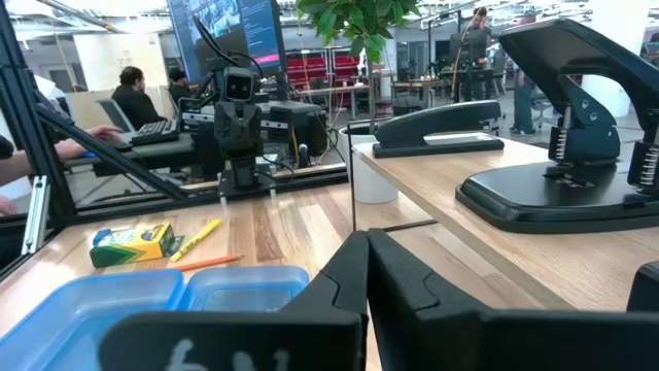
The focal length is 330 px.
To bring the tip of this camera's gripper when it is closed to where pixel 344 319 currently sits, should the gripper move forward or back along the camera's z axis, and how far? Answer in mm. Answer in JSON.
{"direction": "back", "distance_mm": 73}

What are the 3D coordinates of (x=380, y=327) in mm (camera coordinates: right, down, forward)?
(12, 35, 85)

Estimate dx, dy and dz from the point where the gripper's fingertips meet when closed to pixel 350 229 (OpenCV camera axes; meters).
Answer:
(0.017, 0.050, 0.445)

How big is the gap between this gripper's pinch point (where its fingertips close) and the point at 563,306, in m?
0.108

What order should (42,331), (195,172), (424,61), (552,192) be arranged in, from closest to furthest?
(552,192) < (42,331) < (195,172) < (424,61)

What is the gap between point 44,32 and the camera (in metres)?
3.741

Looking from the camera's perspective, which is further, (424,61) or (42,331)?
(424,61)

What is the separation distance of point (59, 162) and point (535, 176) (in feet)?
2.638

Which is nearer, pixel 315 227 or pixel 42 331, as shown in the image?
pixel 42 331

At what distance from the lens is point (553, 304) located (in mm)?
156

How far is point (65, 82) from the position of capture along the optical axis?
389.4 cm

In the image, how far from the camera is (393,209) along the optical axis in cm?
61.3

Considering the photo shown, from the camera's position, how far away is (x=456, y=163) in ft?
1.178

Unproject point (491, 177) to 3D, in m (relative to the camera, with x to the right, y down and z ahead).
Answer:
(0.124, -0.008, 0.263)

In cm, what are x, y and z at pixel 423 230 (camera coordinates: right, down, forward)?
(14.2, 6.7, 52.8)

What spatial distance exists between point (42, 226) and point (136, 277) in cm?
35.3

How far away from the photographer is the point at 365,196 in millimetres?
655

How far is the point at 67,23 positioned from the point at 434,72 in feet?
14.101

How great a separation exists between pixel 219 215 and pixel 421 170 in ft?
1.465

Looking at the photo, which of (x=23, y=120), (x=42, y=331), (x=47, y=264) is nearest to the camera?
(x=42, y=331)

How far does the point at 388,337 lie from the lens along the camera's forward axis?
7.7cm

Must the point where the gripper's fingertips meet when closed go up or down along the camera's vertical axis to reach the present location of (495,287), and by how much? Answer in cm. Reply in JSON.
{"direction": "down", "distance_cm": 9.5}

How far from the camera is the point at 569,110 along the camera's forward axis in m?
0.269

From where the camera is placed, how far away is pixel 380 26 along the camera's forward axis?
1.952 feet

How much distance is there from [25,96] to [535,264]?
0.833 meters

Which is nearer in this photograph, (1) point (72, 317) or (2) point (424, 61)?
(1) point (72, 317)

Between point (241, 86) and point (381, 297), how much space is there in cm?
56.5
